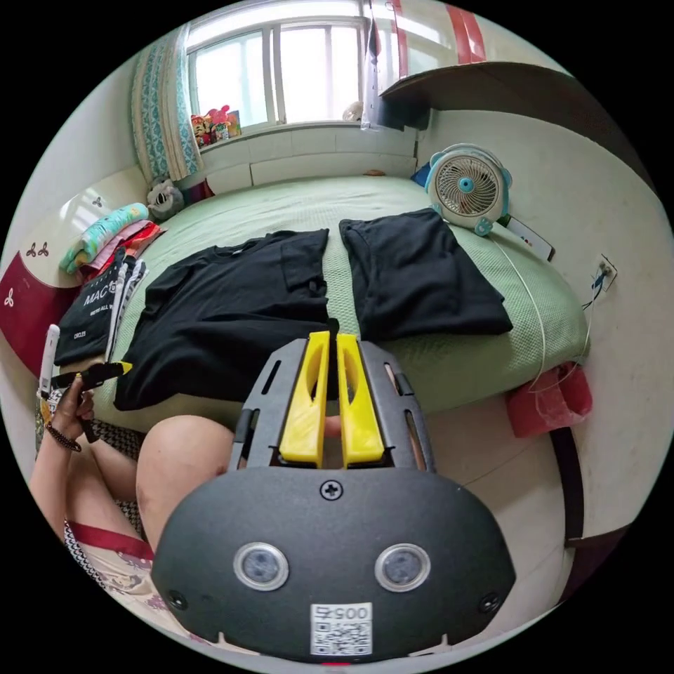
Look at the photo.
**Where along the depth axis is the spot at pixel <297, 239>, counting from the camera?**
53.3 cm

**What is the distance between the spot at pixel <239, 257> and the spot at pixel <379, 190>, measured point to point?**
96.7 cm

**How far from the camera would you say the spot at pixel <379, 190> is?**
96.4 cm

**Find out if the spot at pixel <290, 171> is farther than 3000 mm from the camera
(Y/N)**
N

